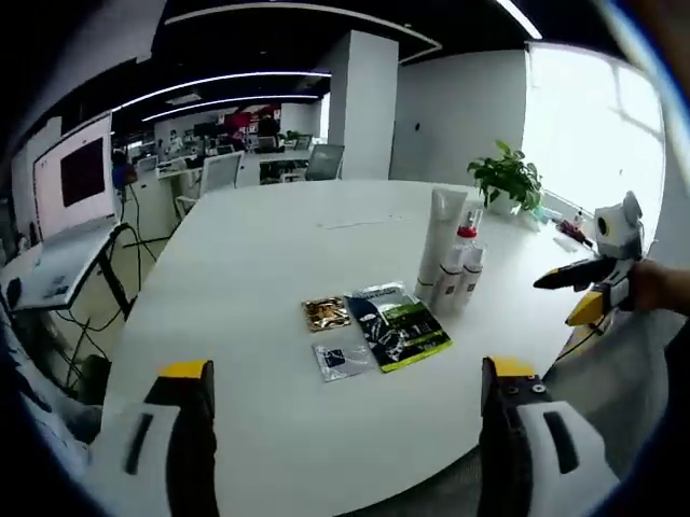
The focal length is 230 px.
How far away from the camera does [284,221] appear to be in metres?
0.636

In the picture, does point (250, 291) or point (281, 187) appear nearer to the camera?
point (250, 291)

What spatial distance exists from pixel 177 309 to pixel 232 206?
55.3 cm

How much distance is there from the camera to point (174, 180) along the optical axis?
6.032ft

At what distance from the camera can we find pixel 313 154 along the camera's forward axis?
2.252 metres

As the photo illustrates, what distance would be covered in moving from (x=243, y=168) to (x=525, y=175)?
2.332m

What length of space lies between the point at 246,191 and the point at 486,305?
1.012 meters

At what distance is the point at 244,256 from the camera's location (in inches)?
18.04

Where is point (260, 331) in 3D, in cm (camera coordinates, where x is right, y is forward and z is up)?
(-12.6, 29.3, -10.3)

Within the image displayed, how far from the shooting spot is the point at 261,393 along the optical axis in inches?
8.30

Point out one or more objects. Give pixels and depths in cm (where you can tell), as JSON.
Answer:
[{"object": "gold packet", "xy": [325, 313], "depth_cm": 33.3}, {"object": "red-collared pump bottle", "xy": [467, 242]}, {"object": "round white table", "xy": [248, 280], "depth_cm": 39.0}, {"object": "green-black pouch", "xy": [401, 325], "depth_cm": 31.5}, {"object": "tall white tube", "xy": [439, 237], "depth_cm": 31.3}, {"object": "potted plant", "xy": [509, 178], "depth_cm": 79.6}]

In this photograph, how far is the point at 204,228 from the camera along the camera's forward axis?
576mm

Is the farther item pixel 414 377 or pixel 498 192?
pixel 498 192

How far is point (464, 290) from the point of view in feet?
1.058

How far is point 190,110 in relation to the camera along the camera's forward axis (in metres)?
3.394

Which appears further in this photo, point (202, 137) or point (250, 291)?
point (202, 137)

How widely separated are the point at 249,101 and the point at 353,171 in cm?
355.6

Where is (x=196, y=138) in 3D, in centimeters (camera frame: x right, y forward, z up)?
(-325.7, 354.0, 256.0)
